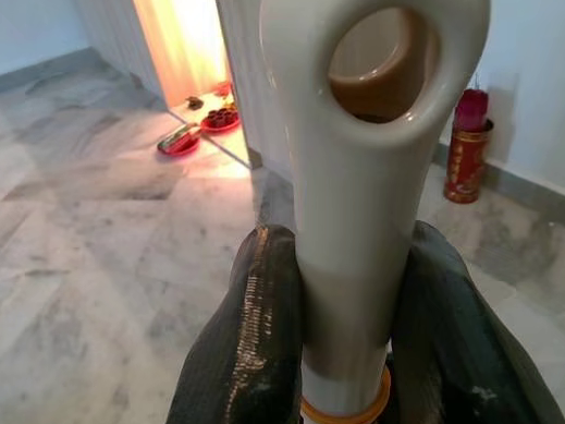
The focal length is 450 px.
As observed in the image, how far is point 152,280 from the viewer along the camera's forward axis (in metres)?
1.157

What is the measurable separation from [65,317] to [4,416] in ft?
0.790

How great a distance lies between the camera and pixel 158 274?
1173mm

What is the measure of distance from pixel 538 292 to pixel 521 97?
1.552 feet

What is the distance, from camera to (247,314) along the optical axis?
65mm

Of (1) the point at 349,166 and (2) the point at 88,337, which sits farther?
(2) the point at 88,337

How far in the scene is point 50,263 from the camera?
126.7 centimetres

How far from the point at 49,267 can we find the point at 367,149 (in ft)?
4.479

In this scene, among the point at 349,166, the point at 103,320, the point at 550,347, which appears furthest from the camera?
the point at 103,320

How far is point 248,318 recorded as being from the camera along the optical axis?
2.52 inches

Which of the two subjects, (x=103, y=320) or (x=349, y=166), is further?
(x=103, y=320)

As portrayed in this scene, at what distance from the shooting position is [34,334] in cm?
107.6

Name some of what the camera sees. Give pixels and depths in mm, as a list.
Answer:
- broom handle (367, 132): 61 mm

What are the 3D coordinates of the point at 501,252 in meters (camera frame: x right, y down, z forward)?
(0.542, 0.100, 1.063)

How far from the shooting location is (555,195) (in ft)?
3.577

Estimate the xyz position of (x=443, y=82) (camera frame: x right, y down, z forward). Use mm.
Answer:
(23, -18, 61)

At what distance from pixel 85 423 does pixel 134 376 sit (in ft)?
0.394

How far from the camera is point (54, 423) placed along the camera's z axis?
35.39 inches
